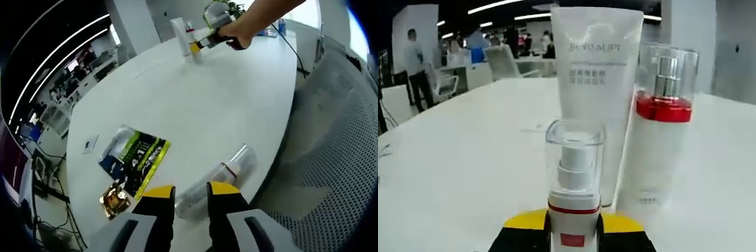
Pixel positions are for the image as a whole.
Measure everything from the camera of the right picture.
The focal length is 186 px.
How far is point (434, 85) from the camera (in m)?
2.209
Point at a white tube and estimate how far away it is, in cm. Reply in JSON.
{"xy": [596, 82], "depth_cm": 11.1}
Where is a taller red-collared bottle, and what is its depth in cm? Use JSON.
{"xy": [659, 127], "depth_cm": 10.7}
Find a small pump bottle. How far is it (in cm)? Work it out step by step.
Location: (575, 192)
Edge pixels: (548, 193), (600, 196)
Size in pixels = sqrt((600 - 548)^2 + (196 - 193)^2) = 52 px
Physical size: about 2.7 cm
Depth = focal length * physical size / size in pixels = 186 * 2.7 / 52 = 9.7 cm
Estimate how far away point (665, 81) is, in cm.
10.5
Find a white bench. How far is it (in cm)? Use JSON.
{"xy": [445, 170], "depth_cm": 23.5}
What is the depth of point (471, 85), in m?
2.464
